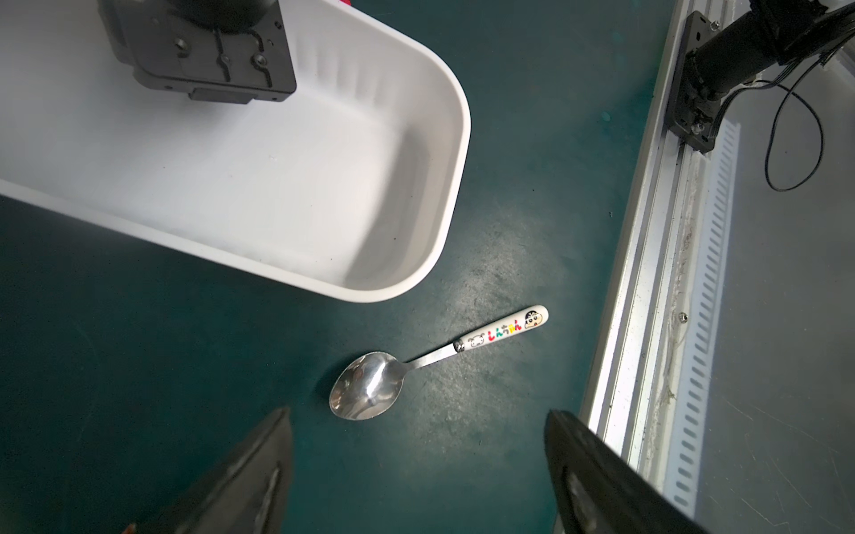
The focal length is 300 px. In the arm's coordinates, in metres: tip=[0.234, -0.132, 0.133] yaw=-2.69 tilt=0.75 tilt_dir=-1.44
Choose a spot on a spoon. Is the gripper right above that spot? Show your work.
Spoon: pixel (366, 390)
Going straight down, the gripper lands at: (377, 382)
Gap right in the image ≈ -0.007 m
Gap up in the image ≈ -0.005 m
Image right, in the arm's axes = (cos(yaw), sin(yaw)) = (cos(-2.69), sin(-2.69)) = (-0.900, -0.436)
Image up, in the arm's axes = (-sin(yaw), cos(yaw)) = (0.436, -0.900)
Move = gap right × image right + gap up × image up = -0.007 × (-0.900, -0.436) + (-0.005) × (0.436, -0.900) = (0.004, 0.008) m
Goal = tip + move = (0.234, -0.132) + (0.004, 0.008) = (0.238, -0.124) m
Length of the move = √(0.004² + 0.008²) = 0.009 m
Lined up (within 0.02 m)? 0.009 < 0.02, so yes
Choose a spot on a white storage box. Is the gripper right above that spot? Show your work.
White storage box: pixel (307, 190)
Going straight down, the gripper lands at: (377, 382)
Gap right in the image ≈ -0.052 m
Gap up in the image ≈ 0.123 m
Image right, in the arm's axes = (cos(yaw), sin(yaw)) = (cos(-2.69), sin(-2.69)) = (-0.900, -0.436)
Image up, in the arm's axes = (-sin(yaw), cos(yaw)) = (0.436, -0.900)
Move = gap right × image right + gap up × image up = -0.052 × (-0.900, -0.436) + 0.123 × (0.436, -0.900) = (0.100, -0.088) m
Goal = tip + move = (0.234, -0.132) + (0.100, -0.088) = (0.334, -0.220) m
Length of the move = √(0.100² + (-0.088)²) = 0.133 m
Lined up (within 0.02 m)? 0.133 ≥ 0.02, so no
